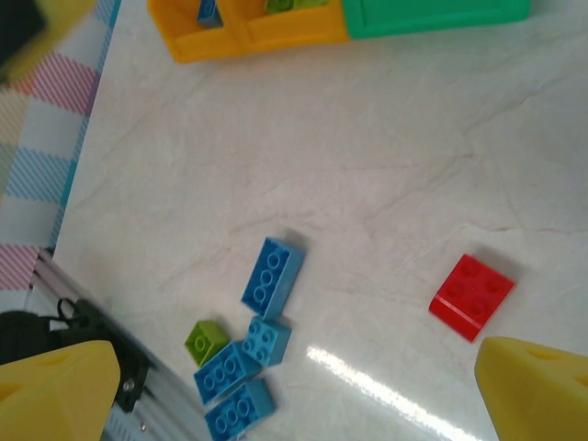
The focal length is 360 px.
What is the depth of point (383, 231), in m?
0.274
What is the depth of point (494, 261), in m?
0.227
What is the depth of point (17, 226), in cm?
64.0
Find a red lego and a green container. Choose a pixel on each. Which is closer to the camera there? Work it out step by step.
Red lego: pixel (474, 289), depth ≈ 21.5 cm
Green container: pixel (368, 17), depth ≈ 26.3 cm
Comparison: 21.5 < 26.3
Answer: red lego
